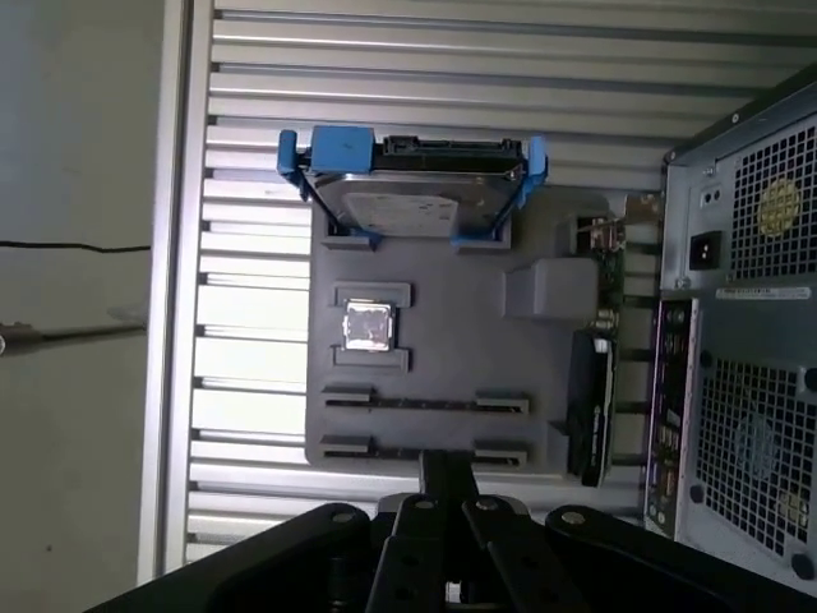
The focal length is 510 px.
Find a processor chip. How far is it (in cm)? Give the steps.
Pixel: (370, 319)
Edge pixels: (344, 325), (393, 325)
Apparent span = 393 - 344 = 49 px
Physical span ≈ 3.5 cm
Depth = focal length * physical span / apparent span = 510 * 3.5 / 49 = 36.4 cm
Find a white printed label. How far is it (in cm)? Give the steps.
Pixel: (384, 213)
Edge pixels: (353, 213), (455, 217)
Apparent span = sqrt((455 - 353)^2 + (217 - 213)^2) = 102 px
Physical span ≈ 5.9 cm
Depth = focal length * physical span / apparent span = 510 * 5.9 / 102 = 29.5 cm
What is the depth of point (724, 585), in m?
0.084
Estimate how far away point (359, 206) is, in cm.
27.2
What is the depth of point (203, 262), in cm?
37.8
